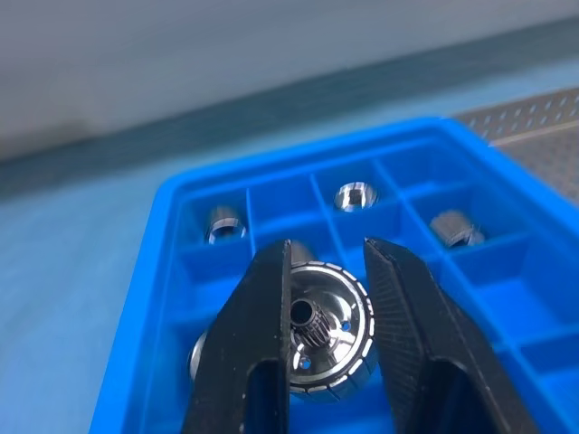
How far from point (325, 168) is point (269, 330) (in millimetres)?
226

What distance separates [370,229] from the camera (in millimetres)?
244

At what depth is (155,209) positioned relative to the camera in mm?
247

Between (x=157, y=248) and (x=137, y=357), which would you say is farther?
(x=157, y=248)

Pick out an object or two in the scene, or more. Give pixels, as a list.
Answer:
- metal roller (324, 327)

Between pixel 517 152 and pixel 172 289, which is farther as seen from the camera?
pixel 517 152

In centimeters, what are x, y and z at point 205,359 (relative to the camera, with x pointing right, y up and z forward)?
(-1.5, -2.4, 6.1)

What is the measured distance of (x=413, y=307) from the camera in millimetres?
66

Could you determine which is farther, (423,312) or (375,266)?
(375,266)

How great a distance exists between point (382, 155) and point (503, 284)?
0.414 feet

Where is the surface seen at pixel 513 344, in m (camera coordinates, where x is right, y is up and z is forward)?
(0.093, -0.052, 0.145)

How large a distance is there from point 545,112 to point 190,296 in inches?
15.35

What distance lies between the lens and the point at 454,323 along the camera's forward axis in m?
0.064

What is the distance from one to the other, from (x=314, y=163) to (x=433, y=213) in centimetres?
9.7

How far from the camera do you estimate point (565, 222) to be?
6.88 inches

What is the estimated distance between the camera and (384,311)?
0.258 ft

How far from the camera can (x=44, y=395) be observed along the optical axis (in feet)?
0.739

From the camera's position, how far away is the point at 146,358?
0.525 ft
